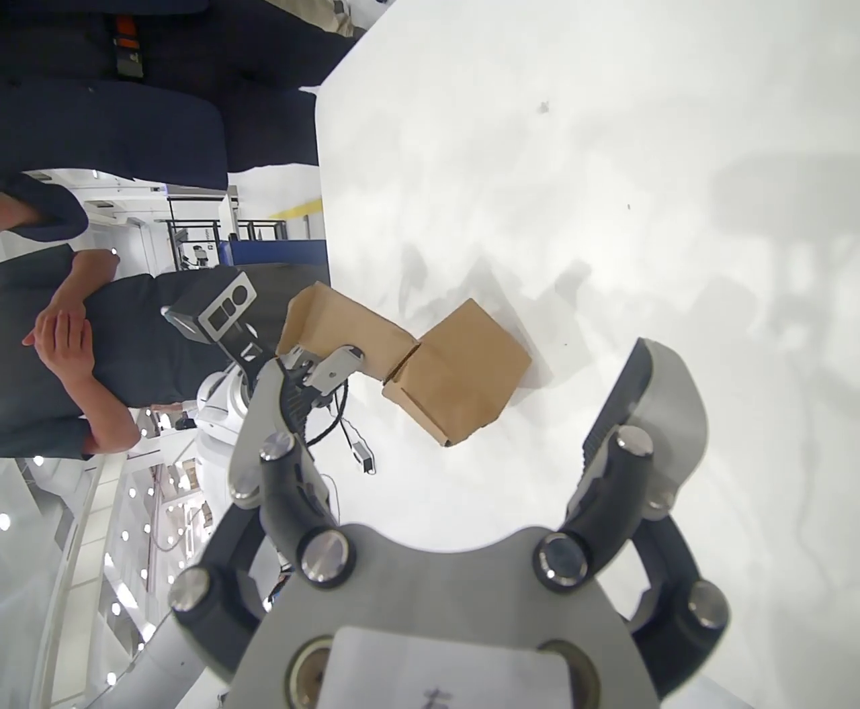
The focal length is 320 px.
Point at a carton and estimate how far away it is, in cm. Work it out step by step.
Position in the image: (455, 377)
Edge pixels: (306, 288), (508, 400)
Size in the image = √((508 − 306)² + (400 − 288)²) = 231 px
True size ≈ 19.6 cm
Distance from the camera = focal length × true size ÷ size in the image = 320 × 19.6 ÷ 231 = 27.2 cm
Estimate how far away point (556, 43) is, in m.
0.226
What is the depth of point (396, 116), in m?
0.390
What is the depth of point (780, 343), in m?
0.164
